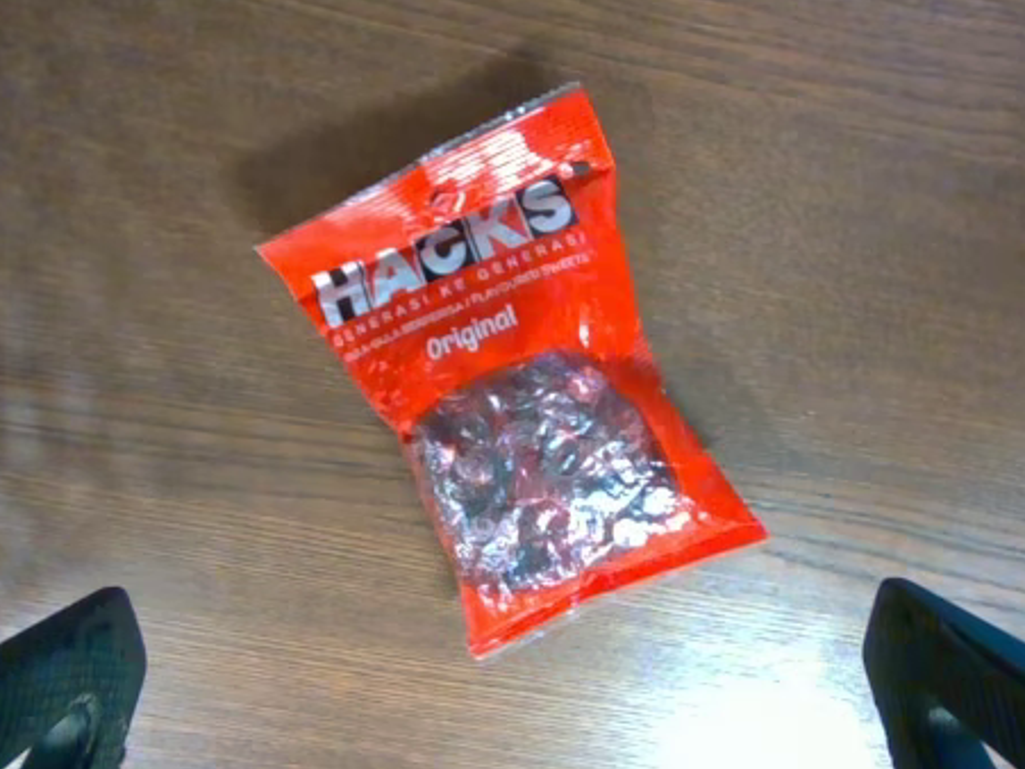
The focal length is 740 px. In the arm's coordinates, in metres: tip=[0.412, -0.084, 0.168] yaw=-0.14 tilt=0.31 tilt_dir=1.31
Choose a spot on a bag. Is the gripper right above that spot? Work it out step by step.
Bag: pixel (512, 458)
Spot straight below the gripper: (488, 404)
Gap right in the picture: about 0.008 m
Gap up in the picture: about -0.018 m
Picture right, in the arm's axes = (cos(yaw), sin(yaw)) = (cos(-0.14), sin(-0.14)) = (0.990, -0.140)
Picture up, in the arm's axes = (-sin(yaw), cos(yaw)) = (0.140, 0.990)
Move = gap right * picture right + gap up * picture up = 0.008 * (0.990, -0.140) + (-0.018) * (0.140, 0.990) = (0.005, -0.019) m
Goal = tip + move = (0.412, -0.084) + (0.005, -0.019) = (0.417, -0.103) m
Distance to move = sqrt(0.005^2 + (-0.019)^2) = 0.01965 m
Lined up (within 0.02 m)? 0.01965 < 0.02, so yes
